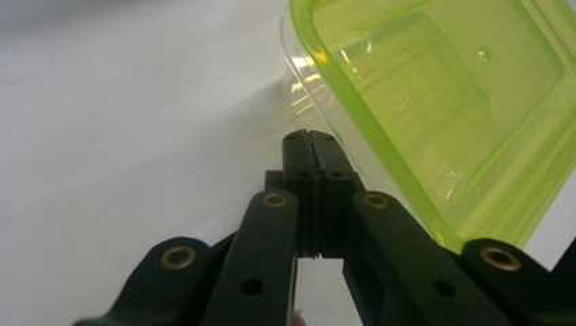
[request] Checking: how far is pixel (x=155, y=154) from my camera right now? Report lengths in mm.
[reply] About 109 millimeters.
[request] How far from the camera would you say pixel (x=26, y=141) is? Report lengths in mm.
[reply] About 97 millimeters.
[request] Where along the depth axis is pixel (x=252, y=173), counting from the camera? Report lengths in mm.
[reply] About 122 millimeters.
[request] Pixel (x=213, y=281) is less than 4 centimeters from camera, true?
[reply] No.
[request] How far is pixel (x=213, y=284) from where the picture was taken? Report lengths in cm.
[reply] About 6.2 centimeters.
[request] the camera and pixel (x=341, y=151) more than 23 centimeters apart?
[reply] No.
